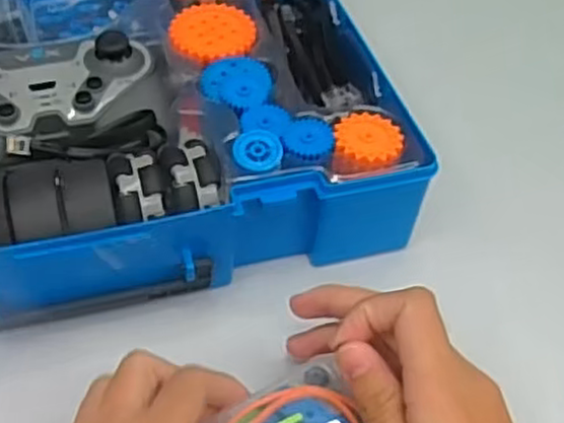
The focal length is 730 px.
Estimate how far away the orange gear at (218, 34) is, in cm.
44.1
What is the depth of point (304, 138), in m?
0.375
